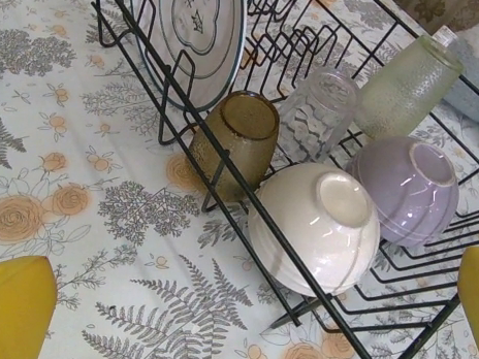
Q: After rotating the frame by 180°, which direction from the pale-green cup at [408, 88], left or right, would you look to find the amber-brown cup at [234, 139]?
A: Right
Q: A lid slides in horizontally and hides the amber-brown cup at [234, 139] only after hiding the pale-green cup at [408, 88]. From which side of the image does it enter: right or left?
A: Right
